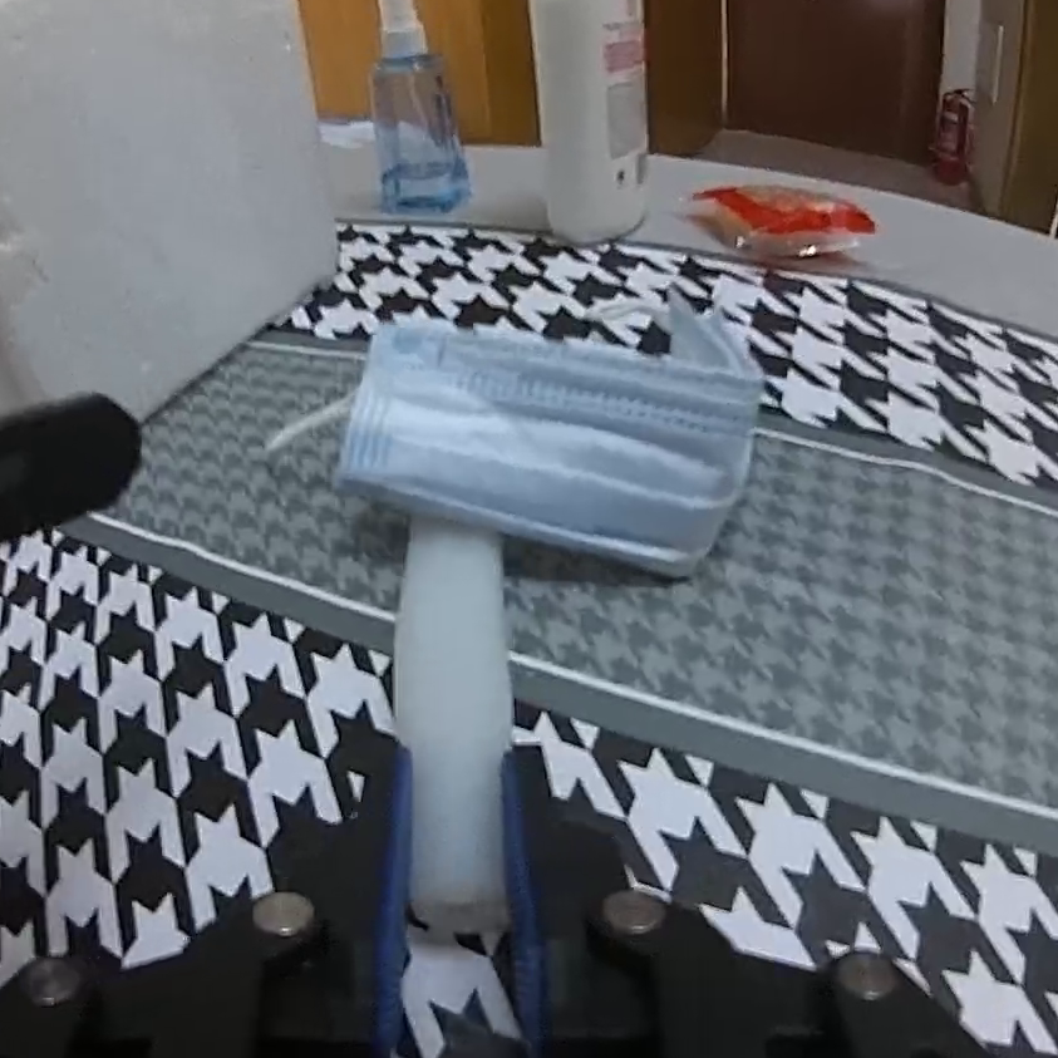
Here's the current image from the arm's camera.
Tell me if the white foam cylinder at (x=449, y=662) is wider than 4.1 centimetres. Nope
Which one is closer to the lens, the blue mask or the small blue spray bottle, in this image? The blue mask sits closer.
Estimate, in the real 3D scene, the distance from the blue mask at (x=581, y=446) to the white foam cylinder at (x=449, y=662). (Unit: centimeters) 6 centimetres or so.
